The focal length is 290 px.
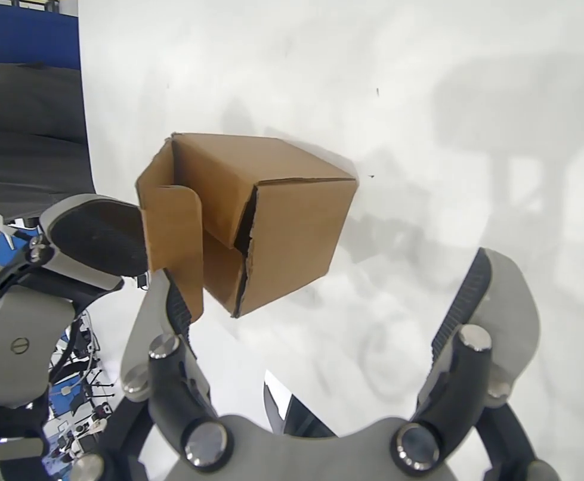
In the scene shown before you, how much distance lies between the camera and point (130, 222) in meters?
0.14

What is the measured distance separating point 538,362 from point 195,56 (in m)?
0.34

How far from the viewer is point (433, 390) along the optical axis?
0.218 feet

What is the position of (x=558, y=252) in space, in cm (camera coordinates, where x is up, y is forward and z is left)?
(-0.5, 11.8, -12.1)

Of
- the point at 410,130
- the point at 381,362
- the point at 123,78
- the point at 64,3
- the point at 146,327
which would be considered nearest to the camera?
the point at 146,327

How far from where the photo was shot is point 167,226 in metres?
0.11

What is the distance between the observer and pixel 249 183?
12.2 cm

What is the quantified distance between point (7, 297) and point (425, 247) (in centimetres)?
21.7

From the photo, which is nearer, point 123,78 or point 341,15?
point 341,15

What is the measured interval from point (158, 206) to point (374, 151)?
0.400 feet

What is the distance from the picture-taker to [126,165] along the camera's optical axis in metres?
0.41

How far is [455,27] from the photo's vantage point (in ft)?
0.42

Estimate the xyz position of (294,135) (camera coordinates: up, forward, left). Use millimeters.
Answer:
(75, 204, -4)

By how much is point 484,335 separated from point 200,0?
0.31 m

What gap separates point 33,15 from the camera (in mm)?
788

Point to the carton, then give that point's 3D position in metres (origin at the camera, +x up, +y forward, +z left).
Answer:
[275,219], at (0.011, 0.139, 0.006)

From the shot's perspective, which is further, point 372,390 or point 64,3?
point 64,3

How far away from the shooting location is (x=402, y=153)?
0.511ft
